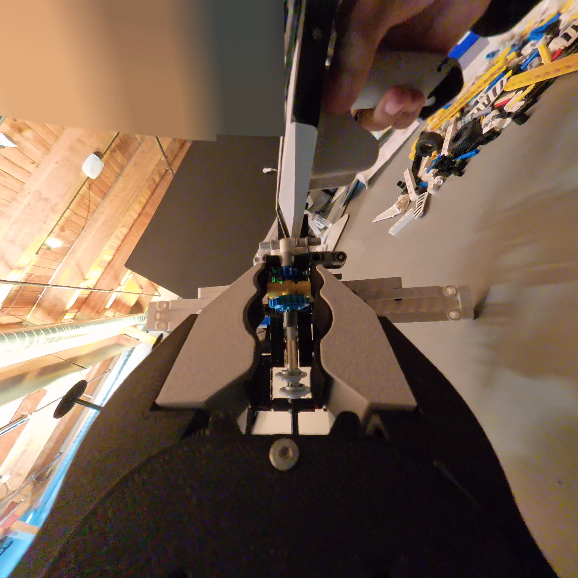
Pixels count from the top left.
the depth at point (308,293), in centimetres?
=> Roughly 13.2 cm
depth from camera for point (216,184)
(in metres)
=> Roughly 0.555 m
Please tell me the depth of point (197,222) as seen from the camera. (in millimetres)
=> Roughly 544 mm
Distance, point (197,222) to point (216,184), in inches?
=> Roughly 3.9 in
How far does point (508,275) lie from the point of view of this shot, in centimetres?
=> Roughly 15.3 cm
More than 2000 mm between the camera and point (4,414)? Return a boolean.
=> True
